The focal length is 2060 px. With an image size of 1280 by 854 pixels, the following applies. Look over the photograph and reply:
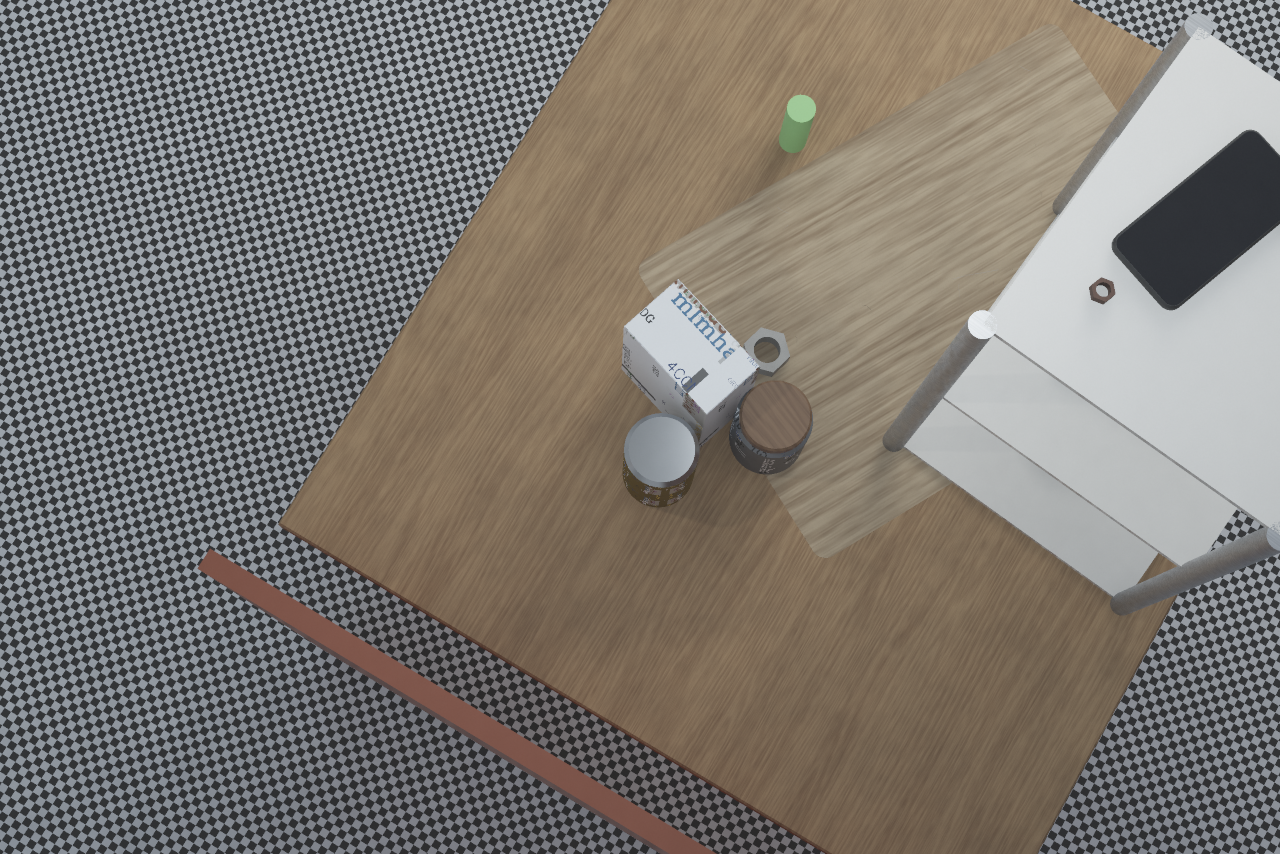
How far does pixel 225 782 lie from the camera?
2.523m

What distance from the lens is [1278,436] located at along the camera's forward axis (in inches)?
57.81

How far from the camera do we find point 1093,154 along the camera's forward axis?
1808mm

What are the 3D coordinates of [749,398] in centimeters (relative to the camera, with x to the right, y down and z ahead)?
(9.6, -2.5, 181.4)

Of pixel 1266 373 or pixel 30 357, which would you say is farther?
pixel 30 357

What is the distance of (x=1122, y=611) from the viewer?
6.149 ft

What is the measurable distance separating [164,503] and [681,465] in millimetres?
1018

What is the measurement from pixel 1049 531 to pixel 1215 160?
0.501 metres

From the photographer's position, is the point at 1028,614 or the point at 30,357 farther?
the point at 30,357

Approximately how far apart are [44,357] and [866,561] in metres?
1.221

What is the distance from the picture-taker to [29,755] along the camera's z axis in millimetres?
2524

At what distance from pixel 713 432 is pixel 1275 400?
575 millimetres

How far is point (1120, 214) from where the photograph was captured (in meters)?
1.497

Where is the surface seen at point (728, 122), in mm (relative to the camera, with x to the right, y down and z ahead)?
(85, -292, 1980)

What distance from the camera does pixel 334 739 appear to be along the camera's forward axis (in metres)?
2.535

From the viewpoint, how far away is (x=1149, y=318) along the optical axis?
4.865 ft

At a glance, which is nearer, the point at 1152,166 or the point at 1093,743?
the point at 1152,166
